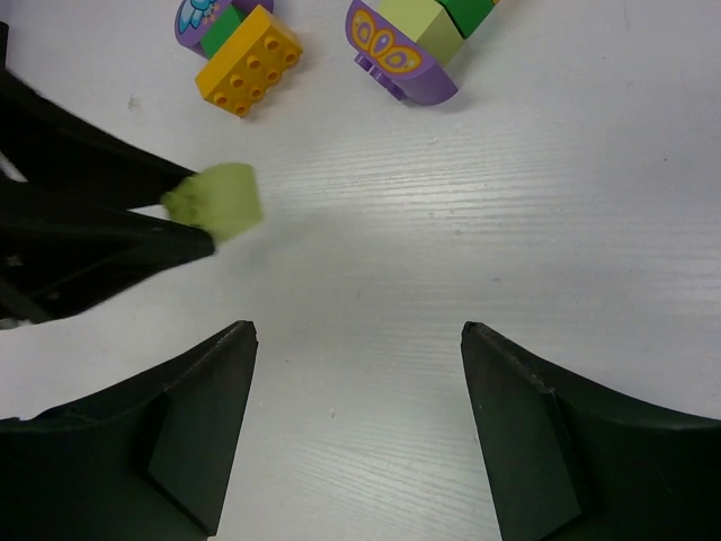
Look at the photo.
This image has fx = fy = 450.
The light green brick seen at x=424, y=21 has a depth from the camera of 19.9 centimetres.
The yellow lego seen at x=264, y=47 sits 26.0 centimetres from the camera.
